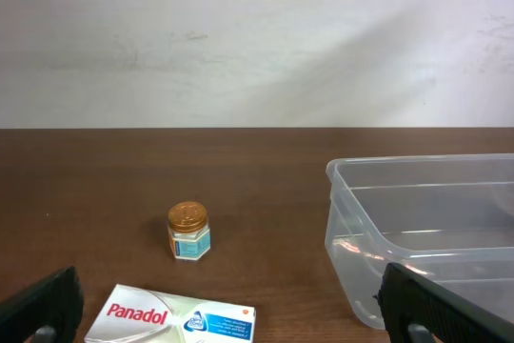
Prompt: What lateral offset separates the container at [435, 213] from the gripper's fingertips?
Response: Right 0.231 meters

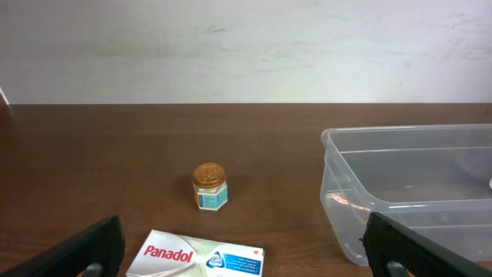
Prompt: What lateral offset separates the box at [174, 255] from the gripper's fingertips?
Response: Left 0.068 meters

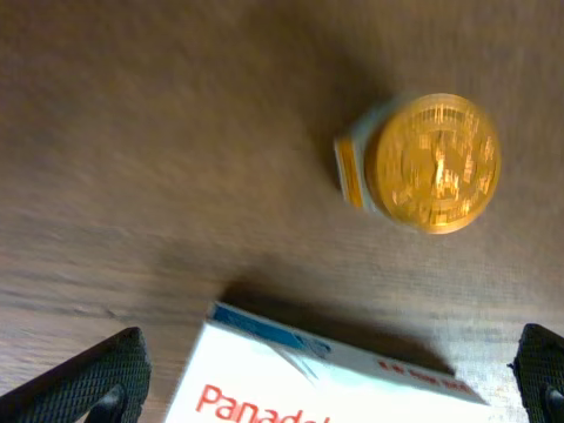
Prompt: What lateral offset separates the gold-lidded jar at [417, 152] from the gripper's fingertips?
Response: Right 0.024 meters

